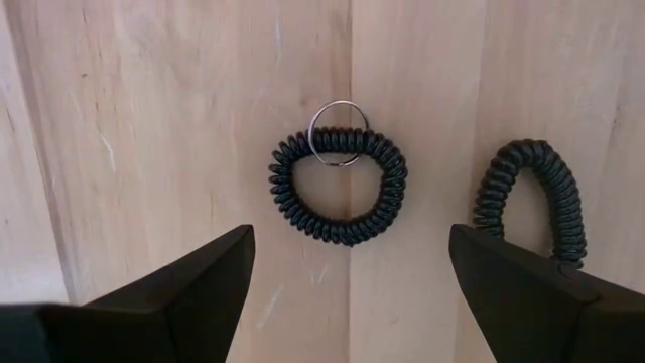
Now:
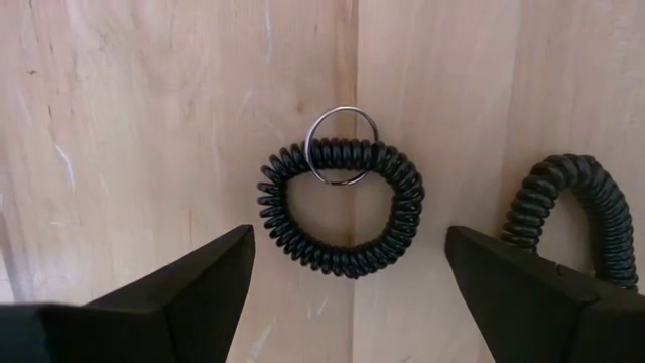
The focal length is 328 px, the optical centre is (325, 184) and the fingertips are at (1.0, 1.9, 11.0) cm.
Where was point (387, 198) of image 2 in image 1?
[377, 176]
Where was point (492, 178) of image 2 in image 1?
[464, 160]
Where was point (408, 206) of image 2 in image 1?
[394, 183]
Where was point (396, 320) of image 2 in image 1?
[387, 280]
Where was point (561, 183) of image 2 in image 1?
[520, 163]
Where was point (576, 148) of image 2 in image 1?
[534, 134]
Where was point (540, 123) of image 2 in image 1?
[503, 114]
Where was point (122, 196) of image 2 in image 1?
[155, 179]
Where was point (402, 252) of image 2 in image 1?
[390, 222]
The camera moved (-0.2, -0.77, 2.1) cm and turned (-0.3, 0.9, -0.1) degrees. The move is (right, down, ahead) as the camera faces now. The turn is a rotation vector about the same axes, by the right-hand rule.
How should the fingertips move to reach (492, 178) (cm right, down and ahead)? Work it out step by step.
Match in image 1: (464, 160)
Lens distortion: small
Without the rotation = (464, 160) rotated by (0.3, -0.9, 0.1) degrees = (458, 159)
Shift in x = 458 - 492 = -34 px
Pixels from centre = 458 - 325 = 133 px
Depth = (focal length * move right - pixels from centre * move ahead) / shift = (328 * (-0.2) - 133 * 2.1) / (-34) = (-65.6 - 279.3) / (-34) = -344.9 / (-34) = 10.1 cm
Right of the camera = (x - centre x) * depth / focal length = (492 - 325) * 10.1 / 328 = 5.1 cm
Down from the camera = (y - centre y) * depth / focal length = (178 - 184) * 10.1 / 328 = -0.2 cm
From the fingertips = (right, down, depth) - fingertips = (5.1, -0.2, 10.1) - (1.0, 1.9, 11.0) = (4.1, -2.1, -0.9) cm
Between the fingers? no
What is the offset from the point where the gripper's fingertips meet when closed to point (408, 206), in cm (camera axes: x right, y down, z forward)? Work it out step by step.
Match in image 1: (394, 183)
Lens distortion: small
Without the rotation = (394, 183) rotated by (0.3, -0.9, 0.1) degrees = (389, 181)
Shift in y = 181 - 206 = -25 px
Pixels from centre = 181 - 184 = -3 px
Depth = (focal length * move down - pixels from centre * move ahead) / shift = (328 * (-0.77) - (-3) * 2.1) / (-25) = (-252.56 - (-6.3)) / (-25) = -246.26 / (-25) = 9.9 cm
Right of the camera = (x - centre x) * depth / focal length = (408 - 325) * 9.9 / 328 = 2.5 cm
Down from the camera = (y - centre y) * depth / focal length = (206 - 184) * 9.9 / 328 = 0.7 cm
From the fingertips = (right, down, depth) - fingertips = (2.5, 0.7, 9.9) - (1.0, 1.9, 11.0) = (1.5, -1.2, -1.1) cm
Between the fingers? maybe
